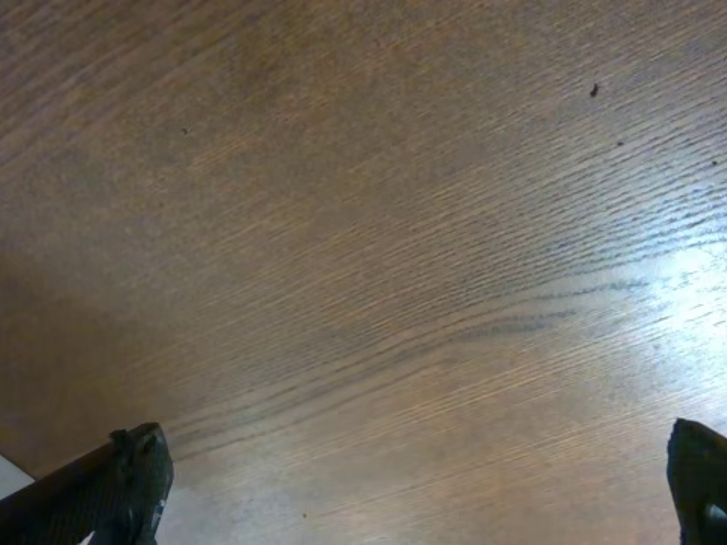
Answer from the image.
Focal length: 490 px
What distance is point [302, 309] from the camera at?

0.236 m

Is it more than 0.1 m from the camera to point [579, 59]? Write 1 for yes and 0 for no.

1

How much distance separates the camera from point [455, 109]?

0.188 m

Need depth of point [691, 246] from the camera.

0.202 m

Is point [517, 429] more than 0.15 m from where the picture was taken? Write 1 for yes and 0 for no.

1

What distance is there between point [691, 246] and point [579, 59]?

0.096 m

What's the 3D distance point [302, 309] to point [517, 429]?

0.131 m

